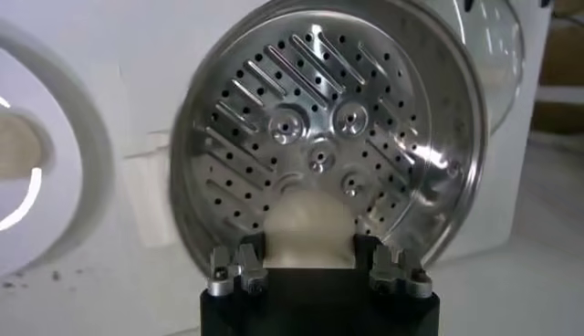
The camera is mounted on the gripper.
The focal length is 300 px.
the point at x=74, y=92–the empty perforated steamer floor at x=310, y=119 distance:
0.299 meters
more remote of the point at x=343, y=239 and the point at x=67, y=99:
the point at x=67, y=99
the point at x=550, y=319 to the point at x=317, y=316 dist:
0.578 meters
